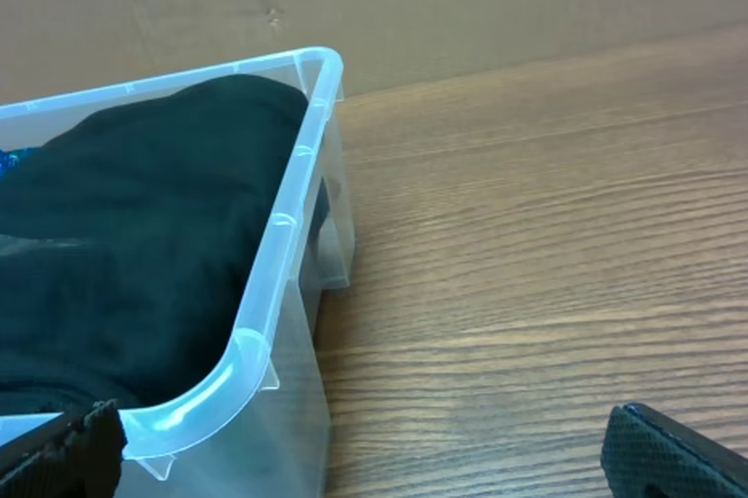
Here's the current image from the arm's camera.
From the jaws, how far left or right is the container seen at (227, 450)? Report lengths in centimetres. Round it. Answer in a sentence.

With respect to the gripper tips, the lateral displacement of the container seen at (227, 450) is 4 cm left.

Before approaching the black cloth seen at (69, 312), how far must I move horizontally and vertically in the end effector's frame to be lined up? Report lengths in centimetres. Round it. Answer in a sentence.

The sideways and vertical offset from the gripper's axis to the black cloth seen at (69, 312) is 11 cm left and 4 cm down.

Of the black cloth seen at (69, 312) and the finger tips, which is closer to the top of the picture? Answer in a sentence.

The black cloth seen at (69, 312) is closer to the top edge than the finger tips.

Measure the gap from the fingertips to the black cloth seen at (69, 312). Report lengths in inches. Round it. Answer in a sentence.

The straight-line distance between the gripper tips and the black cloth seen at (69, 312) is 6 in.

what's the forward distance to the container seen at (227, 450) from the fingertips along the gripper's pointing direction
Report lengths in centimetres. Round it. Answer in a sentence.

Only counting the approach direction, the container seen at (227, 450) is forward of the fingertip plane by 5 cm.

